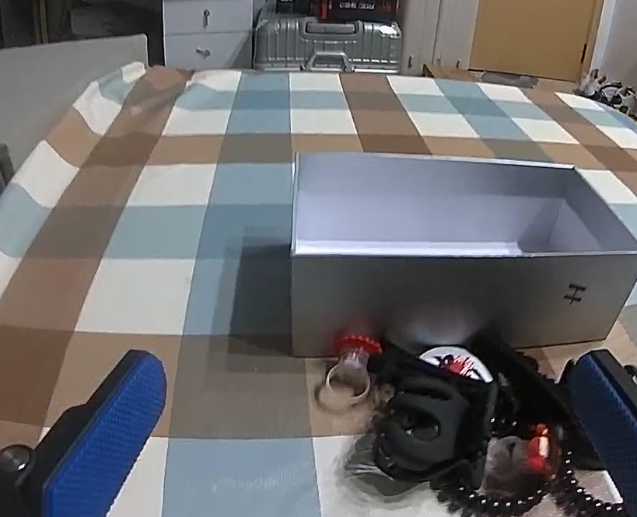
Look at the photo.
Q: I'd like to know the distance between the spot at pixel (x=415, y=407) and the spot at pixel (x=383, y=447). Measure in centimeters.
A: 2.0 centimeters
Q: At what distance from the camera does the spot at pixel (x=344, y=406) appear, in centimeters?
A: 21.4 centimeters
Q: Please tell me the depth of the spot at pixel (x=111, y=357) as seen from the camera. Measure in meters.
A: 0.228 meters
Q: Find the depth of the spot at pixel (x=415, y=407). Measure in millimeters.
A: 179 millimeters
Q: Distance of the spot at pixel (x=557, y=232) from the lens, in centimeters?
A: 29.8 centimeters
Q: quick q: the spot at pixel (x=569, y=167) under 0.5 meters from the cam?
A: yes
